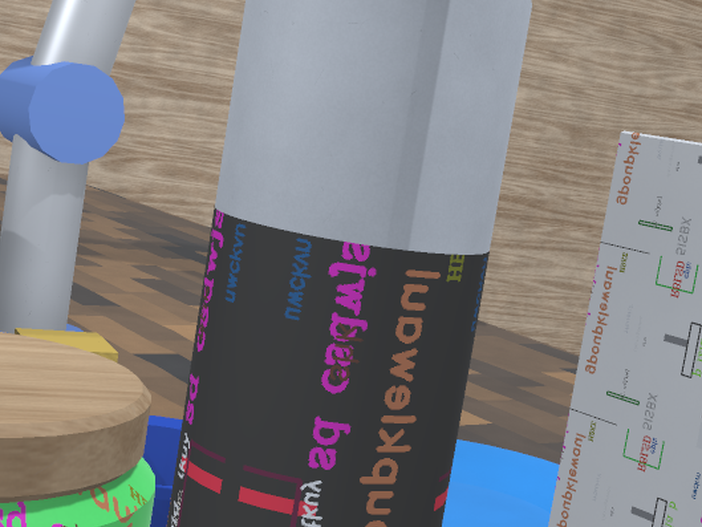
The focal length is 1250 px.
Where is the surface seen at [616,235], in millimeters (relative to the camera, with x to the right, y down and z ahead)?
(95, -10, 444)

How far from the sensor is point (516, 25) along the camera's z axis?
368 mm

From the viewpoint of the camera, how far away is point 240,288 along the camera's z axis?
1.207 ft

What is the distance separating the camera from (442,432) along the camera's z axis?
381mm

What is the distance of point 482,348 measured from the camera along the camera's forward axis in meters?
1.087

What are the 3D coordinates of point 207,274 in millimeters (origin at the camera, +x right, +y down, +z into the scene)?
(-44, 3, 387)

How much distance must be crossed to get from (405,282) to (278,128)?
5.7 centimetres

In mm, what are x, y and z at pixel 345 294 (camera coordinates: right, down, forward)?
(-1, 9, 356)

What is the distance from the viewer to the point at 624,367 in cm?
44.0

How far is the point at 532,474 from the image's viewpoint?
674 millimetres

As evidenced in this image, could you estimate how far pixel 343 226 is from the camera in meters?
0.354

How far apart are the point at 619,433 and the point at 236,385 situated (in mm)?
150

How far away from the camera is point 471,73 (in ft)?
1.169

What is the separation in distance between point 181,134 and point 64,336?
2313mm

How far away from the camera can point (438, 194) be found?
35.8 cm
